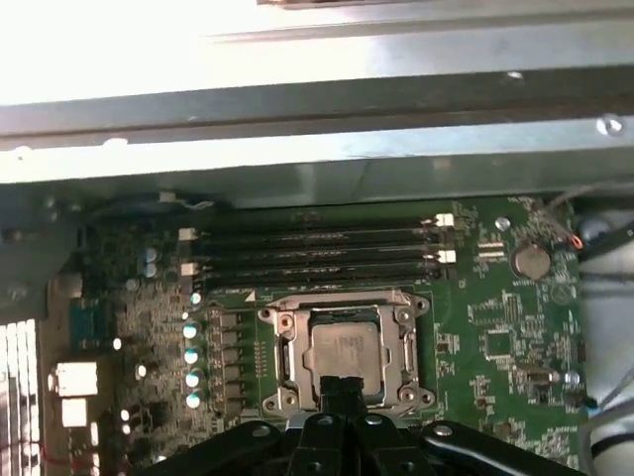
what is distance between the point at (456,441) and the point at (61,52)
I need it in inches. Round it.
Best guess: 13 inches.
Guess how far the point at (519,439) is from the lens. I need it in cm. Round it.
Estimated at 23 centimetres.
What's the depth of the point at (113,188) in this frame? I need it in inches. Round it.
It's about 7 inches away.
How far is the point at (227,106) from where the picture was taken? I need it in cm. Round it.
Maybe 9 centimetres.
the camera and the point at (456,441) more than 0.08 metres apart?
yes
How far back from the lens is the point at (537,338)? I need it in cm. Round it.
23 centimetres, roughly.
